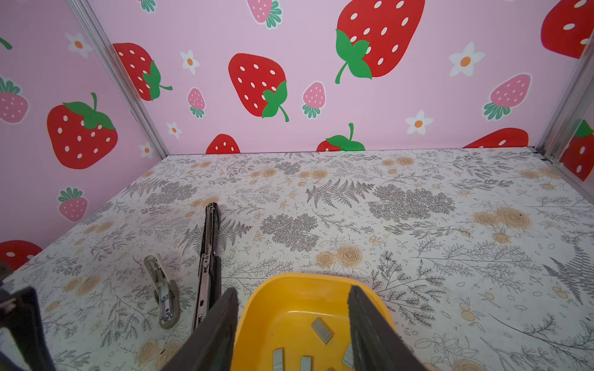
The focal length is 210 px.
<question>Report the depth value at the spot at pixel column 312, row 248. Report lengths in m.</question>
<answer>0.375 m</answer>
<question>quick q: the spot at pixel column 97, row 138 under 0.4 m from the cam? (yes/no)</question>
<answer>No</answer>
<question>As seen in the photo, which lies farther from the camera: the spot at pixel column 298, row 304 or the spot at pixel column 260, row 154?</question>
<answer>The spot at pixel column 260, row 154</answer>
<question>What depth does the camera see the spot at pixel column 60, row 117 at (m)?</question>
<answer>0.584 m</answer>
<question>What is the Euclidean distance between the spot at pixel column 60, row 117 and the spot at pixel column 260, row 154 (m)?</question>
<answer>0.561 m</answer>
